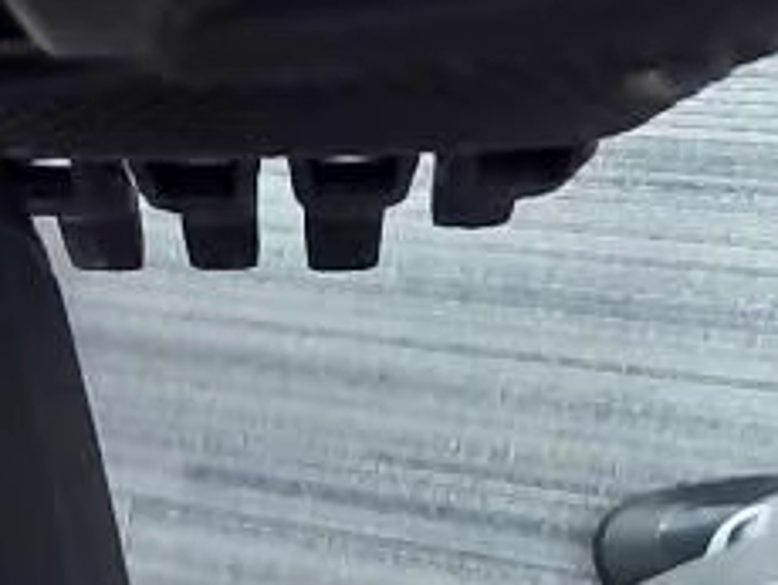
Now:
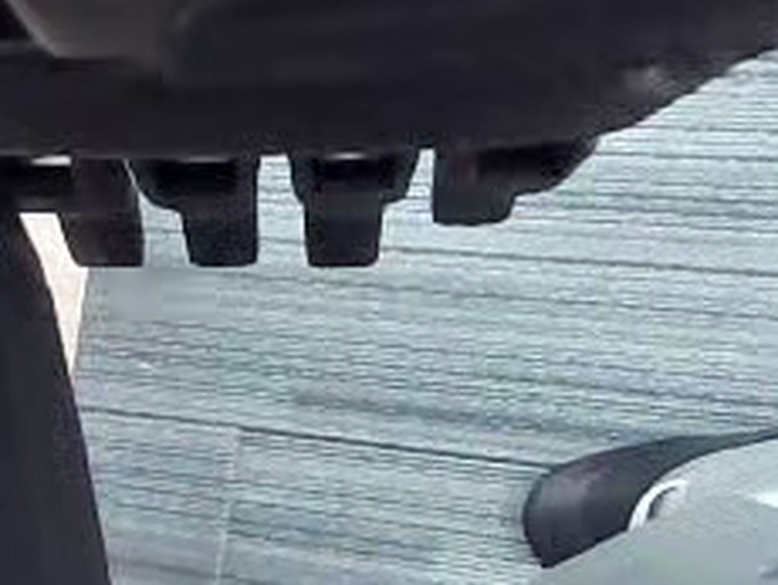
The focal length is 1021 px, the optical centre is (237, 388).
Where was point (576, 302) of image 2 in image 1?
[468, 393]
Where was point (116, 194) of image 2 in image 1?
on the gripper
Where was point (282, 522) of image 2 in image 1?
out of view
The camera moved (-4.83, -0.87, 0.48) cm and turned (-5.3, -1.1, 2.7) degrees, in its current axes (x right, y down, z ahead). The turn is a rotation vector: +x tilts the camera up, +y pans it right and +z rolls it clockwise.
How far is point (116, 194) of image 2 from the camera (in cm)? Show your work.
In image 1: it moves with the camera, so can't triangulate
Depth ≈ 10.3 cm
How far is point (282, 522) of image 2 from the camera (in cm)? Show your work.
In image 1: out of view, so can't triangulate
Depth ≈ 61.7 cm
